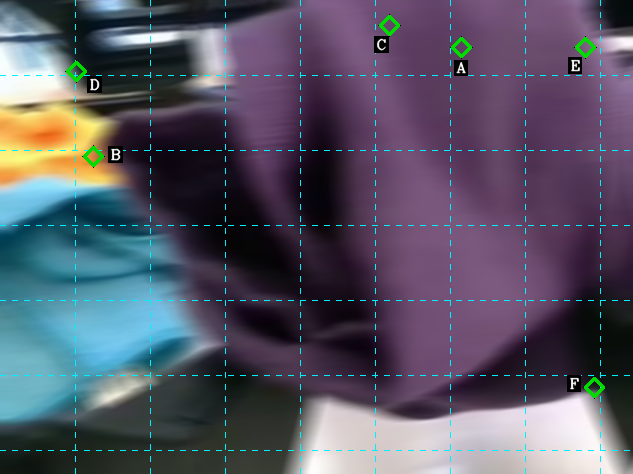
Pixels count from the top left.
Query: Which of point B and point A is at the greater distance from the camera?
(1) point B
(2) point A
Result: (1)
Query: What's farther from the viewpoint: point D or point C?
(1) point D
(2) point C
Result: (1)
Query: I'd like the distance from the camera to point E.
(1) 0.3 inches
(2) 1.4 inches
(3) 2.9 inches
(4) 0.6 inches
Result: (3)
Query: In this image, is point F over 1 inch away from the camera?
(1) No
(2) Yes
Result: (2)
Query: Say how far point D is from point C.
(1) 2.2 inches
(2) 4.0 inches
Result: (2)
